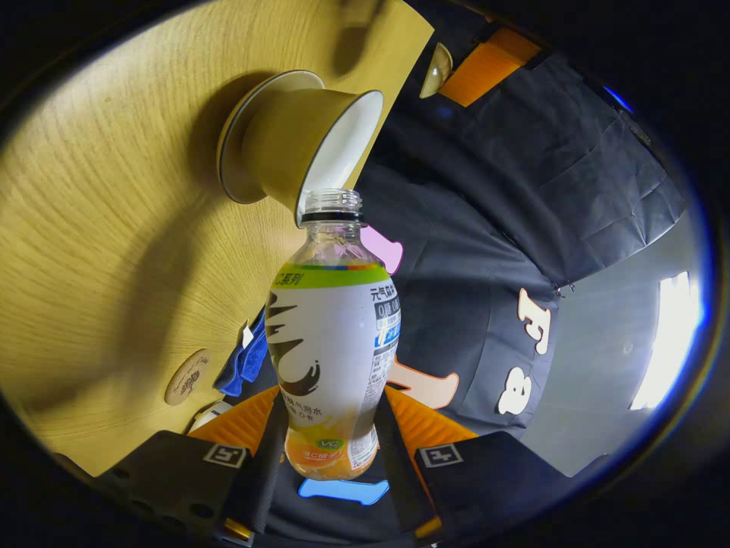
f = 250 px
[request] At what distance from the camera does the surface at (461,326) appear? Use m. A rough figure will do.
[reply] 0.75 metres
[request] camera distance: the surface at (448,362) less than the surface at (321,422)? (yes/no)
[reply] no
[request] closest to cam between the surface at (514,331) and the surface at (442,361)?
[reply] the surface at (442,361)
